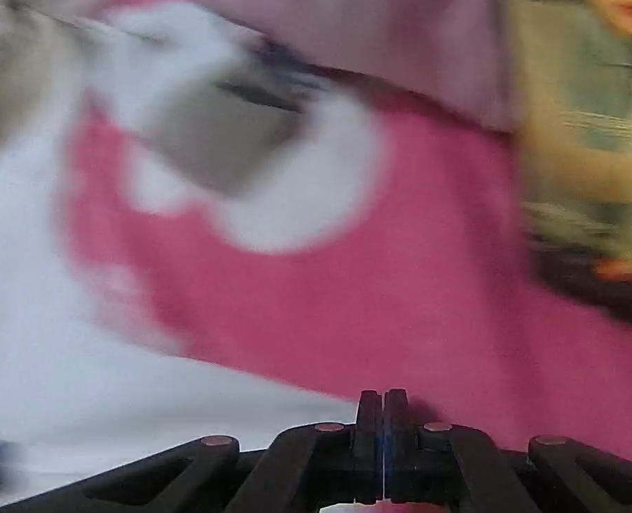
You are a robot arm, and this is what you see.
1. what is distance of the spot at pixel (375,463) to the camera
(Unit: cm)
8.9 centimeters
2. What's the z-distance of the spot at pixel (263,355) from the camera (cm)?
20.2 centimeters
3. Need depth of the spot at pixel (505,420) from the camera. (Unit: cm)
13.8 centimeters
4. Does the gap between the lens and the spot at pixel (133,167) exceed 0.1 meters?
yes
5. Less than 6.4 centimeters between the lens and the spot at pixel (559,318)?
no
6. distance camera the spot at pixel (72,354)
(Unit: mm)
245 millimeters
